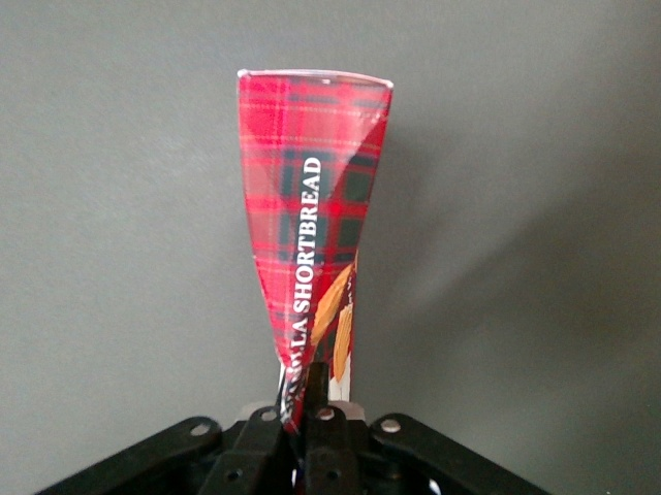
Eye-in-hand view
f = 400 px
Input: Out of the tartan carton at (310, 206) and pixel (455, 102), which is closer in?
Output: The tartan carton at (310, 206).
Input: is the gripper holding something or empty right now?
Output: holding something
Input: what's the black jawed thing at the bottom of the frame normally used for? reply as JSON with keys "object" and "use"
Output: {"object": "black gripper", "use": "grasping and holding objects"}
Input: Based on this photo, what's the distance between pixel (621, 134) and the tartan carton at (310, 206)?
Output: Roughly 19.5 cm.
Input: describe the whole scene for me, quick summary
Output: A black gripper at the bottom of the frame is holding a red tartan shortbread package by its lower end. The package points upward, with white lettering running along its side and pictures of shortbread near the bottom. Behind it is a plain grey surface with a soft shadow on the right.
